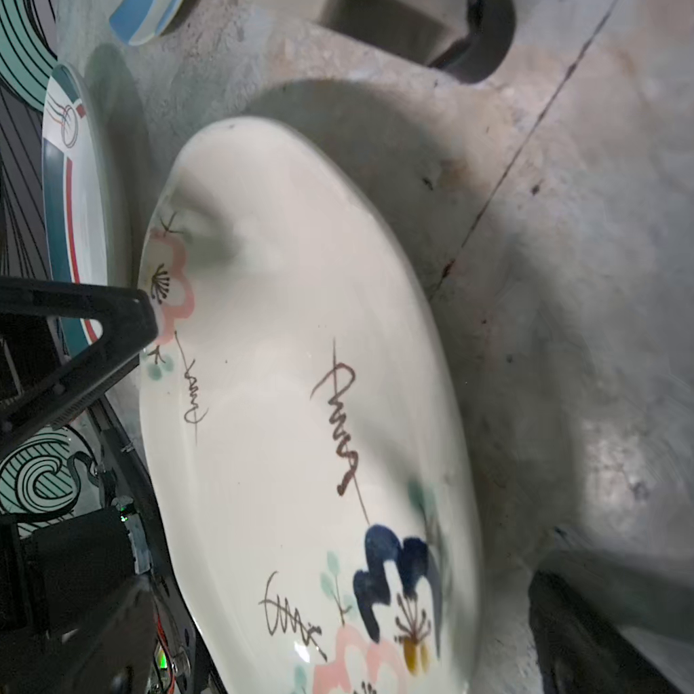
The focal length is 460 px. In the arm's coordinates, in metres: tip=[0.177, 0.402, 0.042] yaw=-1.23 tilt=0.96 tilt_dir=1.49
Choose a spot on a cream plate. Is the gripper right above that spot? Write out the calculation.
Cream plate: at (300, 421)
Going straight down, the gripper lands at: (409, 560)
Gap right in the image ≈ -0.049 m
Gap up in the image ≈ 0.020 m
Image right, in the arm's axes = (cos(yaw), sin(yaw)) = (cos(-1.23), sin(-1.23)) = (0.334, -0.942)
Image up, in the arm's axes = (-sin(yaw), cos(yaw)) = (0.942, 0.334)
Move = gap right × image right + gap up × image up = -0.049 × (0.334, -0.942) + 0.020 × (0.942, 0.334) = (0.002, 0.053) m
Goal = tip + move = (0.177, 0.402) + (0.002, 0.053) = (0.179, 0.455) m
Distance to move = √(0.002² + 0.053²) = 0.053 m
Lined up (within 0.02 m)? 0.053 ≥ 0.02, so no
